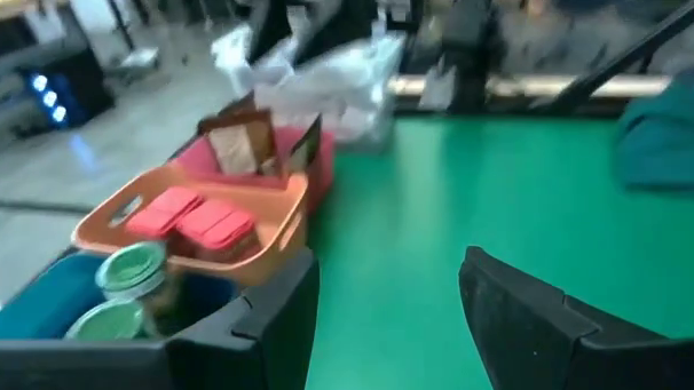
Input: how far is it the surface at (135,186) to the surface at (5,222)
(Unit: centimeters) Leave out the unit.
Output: 264.5
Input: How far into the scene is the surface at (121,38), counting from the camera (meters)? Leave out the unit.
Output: 5.082
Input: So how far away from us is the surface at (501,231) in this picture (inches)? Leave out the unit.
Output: 16.9
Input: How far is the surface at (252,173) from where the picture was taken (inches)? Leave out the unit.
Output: 19.5
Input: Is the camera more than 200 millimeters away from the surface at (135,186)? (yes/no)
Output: yes
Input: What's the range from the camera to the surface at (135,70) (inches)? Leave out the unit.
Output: 178.7
